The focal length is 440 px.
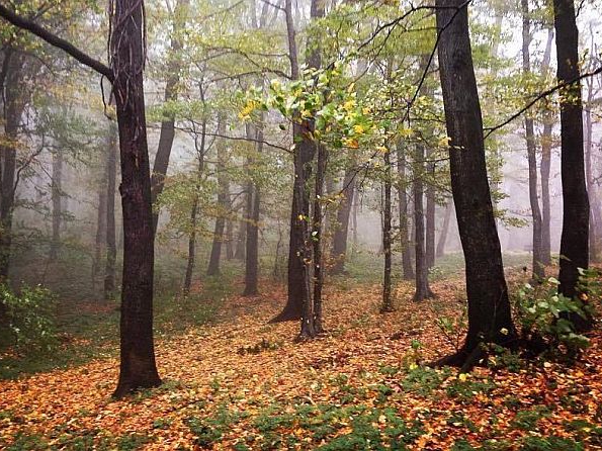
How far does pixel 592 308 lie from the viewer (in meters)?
6.30

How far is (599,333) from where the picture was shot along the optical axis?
7.07 meters

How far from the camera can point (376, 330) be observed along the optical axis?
1034 centimetres

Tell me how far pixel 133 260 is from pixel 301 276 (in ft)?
21.7

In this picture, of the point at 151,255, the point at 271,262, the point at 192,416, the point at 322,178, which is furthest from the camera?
the point at 271,262

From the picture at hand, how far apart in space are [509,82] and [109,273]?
15.9m

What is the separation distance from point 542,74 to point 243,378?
1426 centimetres

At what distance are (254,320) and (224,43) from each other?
26.7ft

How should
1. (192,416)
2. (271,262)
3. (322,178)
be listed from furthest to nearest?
(271,262), (322,178), (192,416)

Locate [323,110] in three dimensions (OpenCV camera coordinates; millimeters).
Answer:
(175, -912, 3460)

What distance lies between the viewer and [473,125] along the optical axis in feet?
20.7

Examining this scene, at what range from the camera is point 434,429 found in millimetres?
4729

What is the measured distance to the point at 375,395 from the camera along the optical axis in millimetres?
5864

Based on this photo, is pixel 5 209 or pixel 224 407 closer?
pixel 224 407

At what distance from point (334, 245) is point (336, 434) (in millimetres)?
18184

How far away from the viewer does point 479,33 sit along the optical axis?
38.6 ft

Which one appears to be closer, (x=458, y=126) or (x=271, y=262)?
(x=458, y=126)

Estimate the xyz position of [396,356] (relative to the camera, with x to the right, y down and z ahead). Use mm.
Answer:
(1682, 2323, 7759)

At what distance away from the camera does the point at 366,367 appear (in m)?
7.31

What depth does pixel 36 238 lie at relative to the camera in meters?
14.3

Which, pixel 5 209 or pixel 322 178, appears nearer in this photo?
pixel 322 178

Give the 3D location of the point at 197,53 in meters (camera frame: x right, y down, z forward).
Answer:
(-3.08, -5.15, 12.92)

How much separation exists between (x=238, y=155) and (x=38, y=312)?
9161 mm
